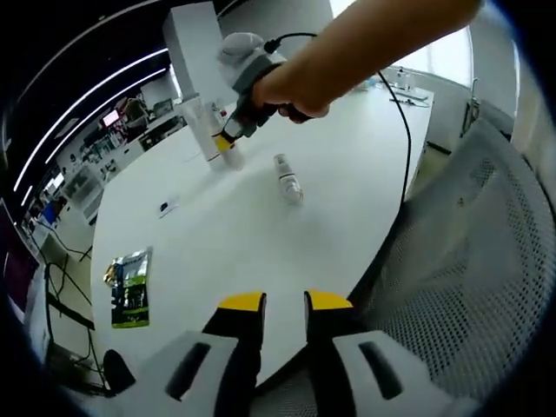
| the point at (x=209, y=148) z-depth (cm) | 38.5 |
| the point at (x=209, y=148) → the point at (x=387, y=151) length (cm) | 41.0 |
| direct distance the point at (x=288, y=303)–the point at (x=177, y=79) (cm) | 345.3 |
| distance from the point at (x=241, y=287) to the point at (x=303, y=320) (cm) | 8.7 |
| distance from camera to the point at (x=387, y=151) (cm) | 35.4 |
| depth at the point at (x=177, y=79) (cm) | 212.6 |
